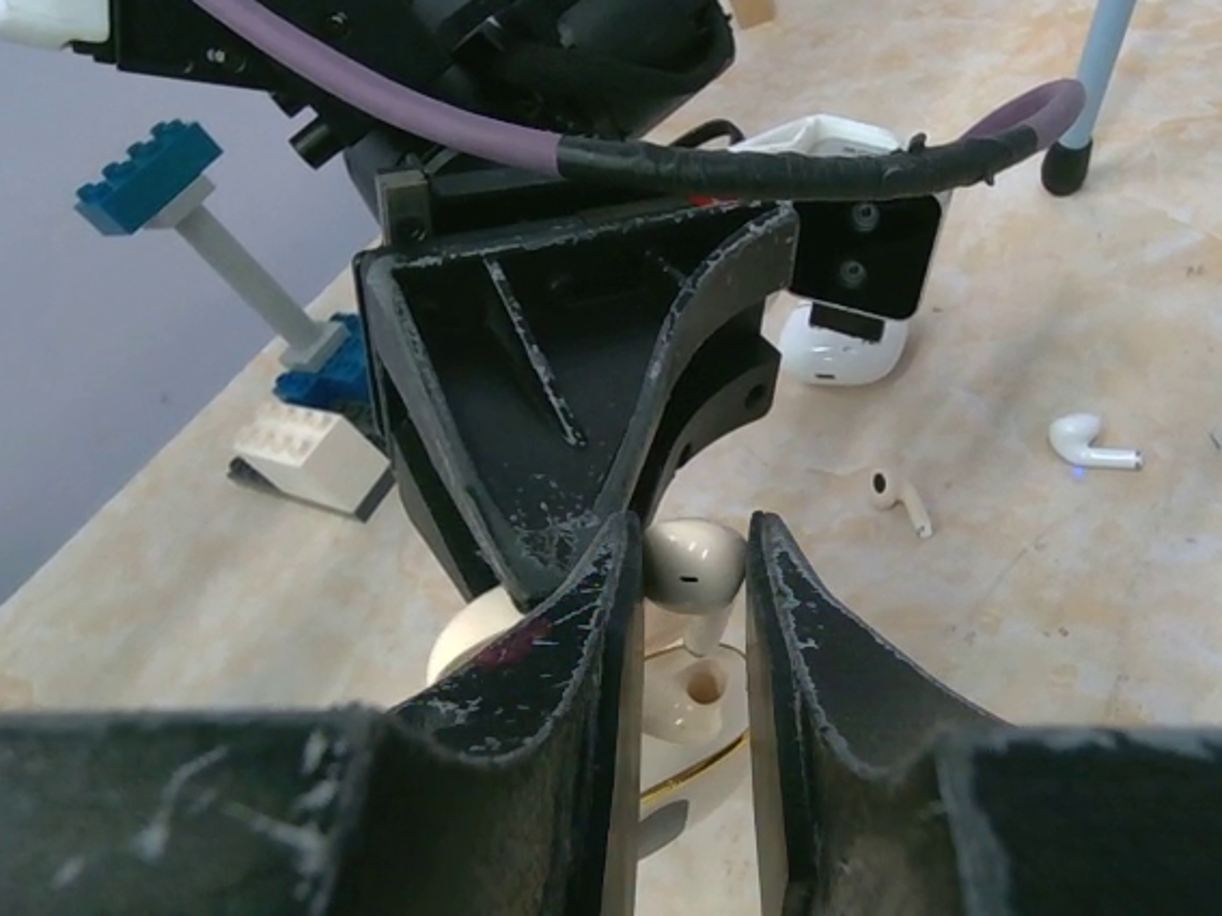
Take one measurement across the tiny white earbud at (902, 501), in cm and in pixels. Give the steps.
Actual size ≈ 2.6 cm
Edges: (869, 479), (930, 520)
Size in pixels = √((930 − 869)² + (520 − 479)²) = 73 px
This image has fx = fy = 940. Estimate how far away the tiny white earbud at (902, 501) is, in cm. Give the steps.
Distance from the camera = focal length × actual size ÷ size in pixels = 940 × 2.6 ÷ 73 = 33.5 cm
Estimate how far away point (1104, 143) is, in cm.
43.0
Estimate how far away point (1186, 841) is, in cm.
3.2
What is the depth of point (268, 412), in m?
0.476
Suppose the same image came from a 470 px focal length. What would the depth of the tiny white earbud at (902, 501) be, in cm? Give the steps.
Distance from the camera = focal length × actual size ÷ size in pixels = 470 × 2.6 ÷ 73 = 16.7 cm
